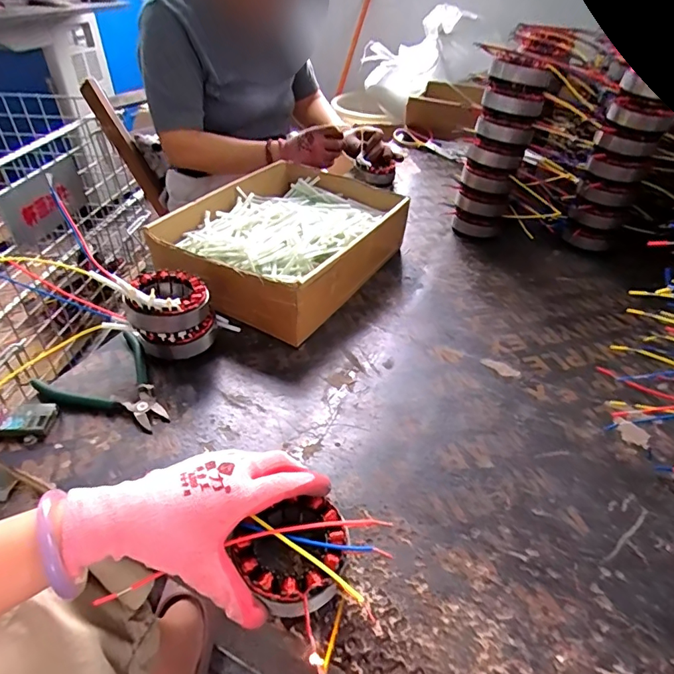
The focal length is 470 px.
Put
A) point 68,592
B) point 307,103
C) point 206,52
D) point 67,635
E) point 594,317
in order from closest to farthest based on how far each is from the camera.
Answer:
point 68,592 < point 67,635 < point 594,317 < point 206,52 < point 307,103

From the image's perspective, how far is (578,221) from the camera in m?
0.78

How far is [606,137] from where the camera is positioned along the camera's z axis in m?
0.69

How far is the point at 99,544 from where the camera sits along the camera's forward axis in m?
0.29

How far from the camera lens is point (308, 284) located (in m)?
0.52

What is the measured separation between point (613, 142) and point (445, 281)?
323 mm

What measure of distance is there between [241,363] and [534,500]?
333 mm

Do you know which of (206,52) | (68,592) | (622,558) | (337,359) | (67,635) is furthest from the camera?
(206,52)

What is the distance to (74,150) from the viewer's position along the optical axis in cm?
113.6

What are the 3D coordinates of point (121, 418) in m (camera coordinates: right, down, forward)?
(-0.218, 0.082, 0.473)

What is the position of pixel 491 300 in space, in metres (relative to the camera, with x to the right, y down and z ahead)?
(0.220, -0.052, 0.666)

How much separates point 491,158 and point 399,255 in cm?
20.6

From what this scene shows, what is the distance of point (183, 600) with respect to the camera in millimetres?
650

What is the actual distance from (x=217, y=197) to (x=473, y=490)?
1.686 feet

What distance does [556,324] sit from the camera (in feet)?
2.06

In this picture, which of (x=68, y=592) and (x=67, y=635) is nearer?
(x=68, y=592)

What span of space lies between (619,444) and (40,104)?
150.4cm

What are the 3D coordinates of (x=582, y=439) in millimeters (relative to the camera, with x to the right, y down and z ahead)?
(251, 105, 479)

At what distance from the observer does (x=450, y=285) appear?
0.69 metres

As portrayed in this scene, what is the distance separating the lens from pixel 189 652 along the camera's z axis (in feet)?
1.99

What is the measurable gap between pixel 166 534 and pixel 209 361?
260 mm

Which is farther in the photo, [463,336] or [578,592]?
[463,336]

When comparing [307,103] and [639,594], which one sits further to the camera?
[307,103]
